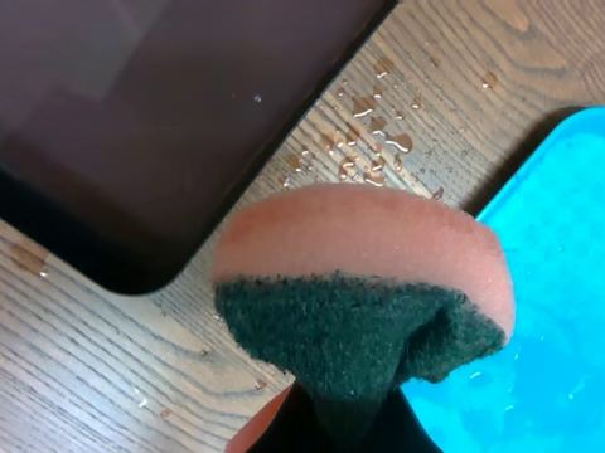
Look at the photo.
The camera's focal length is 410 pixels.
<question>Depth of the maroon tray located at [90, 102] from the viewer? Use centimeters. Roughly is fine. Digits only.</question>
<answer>23</answer>
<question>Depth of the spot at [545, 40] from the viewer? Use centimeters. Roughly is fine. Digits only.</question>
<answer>24</answer>
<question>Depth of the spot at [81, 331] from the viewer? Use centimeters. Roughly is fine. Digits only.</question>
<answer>25</answer>
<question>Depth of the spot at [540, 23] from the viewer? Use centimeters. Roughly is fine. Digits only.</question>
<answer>24</answer>
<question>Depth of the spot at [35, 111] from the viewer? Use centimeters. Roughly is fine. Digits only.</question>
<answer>23</answer>
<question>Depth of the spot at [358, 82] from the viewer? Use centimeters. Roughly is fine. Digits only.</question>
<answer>24</answer>
